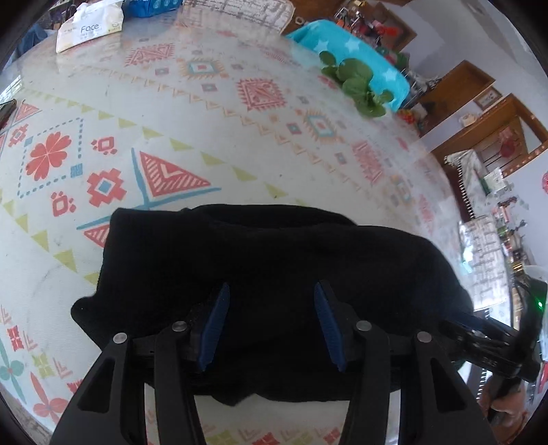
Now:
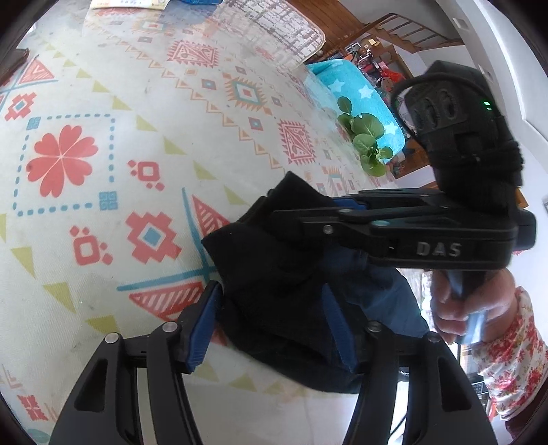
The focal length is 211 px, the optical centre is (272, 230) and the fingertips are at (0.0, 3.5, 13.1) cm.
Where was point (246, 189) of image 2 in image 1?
[193, 136]
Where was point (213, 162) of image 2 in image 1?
[161, 123]
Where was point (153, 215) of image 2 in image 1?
[107, 171]
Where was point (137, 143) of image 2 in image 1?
[99, 128]
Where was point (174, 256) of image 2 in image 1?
[120, 197]
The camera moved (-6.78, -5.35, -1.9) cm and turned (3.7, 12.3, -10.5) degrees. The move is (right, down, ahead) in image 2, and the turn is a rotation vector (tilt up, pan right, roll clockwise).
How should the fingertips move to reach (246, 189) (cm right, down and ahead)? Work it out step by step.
In image 1: (193, 136)
Lens distortion: too large to triangulate
Depth ≈ 17.4 cm
Right of the camera = (x − centre x) × depth / focal length = (246 − 272) × 17.4 / 211 = -2.1 cm
Down from the camera = (y − centre y) × depth / focal length = (189 − 230) × 17.4 / 211 = -3.4 cm
Offset = (right, down, depth) − fingertips = (-2.1, -3.4, 17.4) − (0.0, 3.5, 13.1) = (-2.1, -6.9, 4.3) cm
Would closing now pinch that exact spot? no
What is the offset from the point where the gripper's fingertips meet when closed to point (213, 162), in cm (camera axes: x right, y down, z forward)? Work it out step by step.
In image 1: (161, 123)
Lens distortion: too large to triangulate
Depth ≈ 15.9 cm
Right of the camera ≈ -4.7 cm
Down from the camera ≈ -5.5 cm
Offset = (right, down, depth) − fingertips = (-4.7, -5.5, 15.9) − (0.0, 3.5, 13.1) = (-4.7, -9.0, 2.8) cm
Would closing now pinch that exact spot? no
